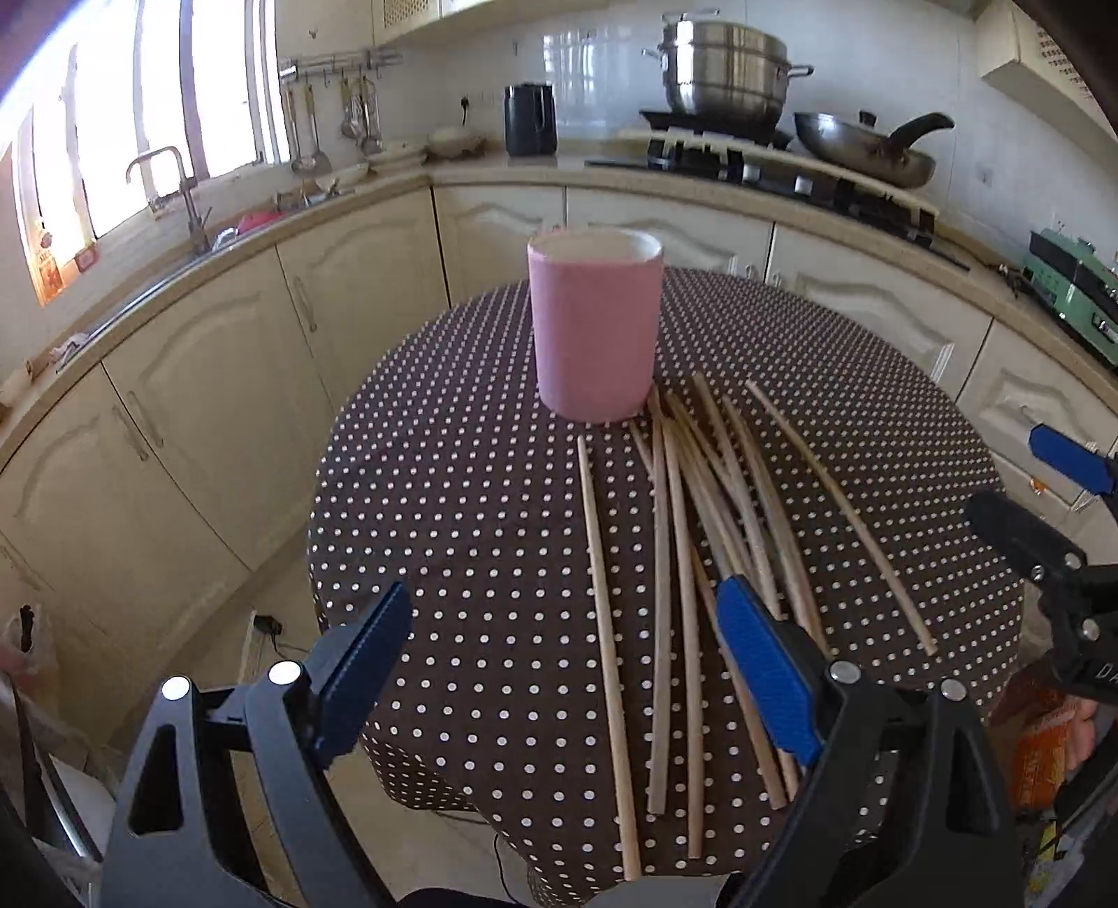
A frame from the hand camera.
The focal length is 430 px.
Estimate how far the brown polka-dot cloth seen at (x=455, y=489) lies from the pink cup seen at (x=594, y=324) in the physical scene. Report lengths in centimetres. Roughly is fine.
About 13 cm
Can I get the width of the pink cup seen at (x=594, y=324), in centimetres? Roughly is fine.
About 8 cm
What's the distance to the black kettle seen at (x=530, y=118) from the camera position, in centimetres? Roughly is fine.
About 82 cm
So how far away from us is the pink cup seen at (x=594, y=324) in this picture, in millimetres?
About 243 mm
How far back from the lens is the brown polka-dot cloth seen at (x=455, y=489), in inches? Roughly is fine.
About 10 in
